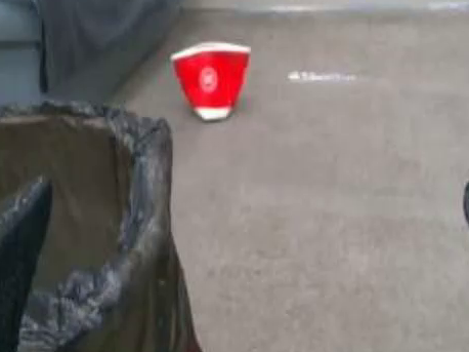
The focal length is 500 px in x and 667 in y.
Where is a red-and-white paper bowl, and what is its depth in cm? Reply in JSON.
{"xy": [211, 79], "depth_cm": 97.0}
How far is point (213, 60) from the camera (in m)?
0.969
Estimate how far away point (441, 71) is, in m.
1.058
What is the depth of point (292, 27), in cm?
134.7
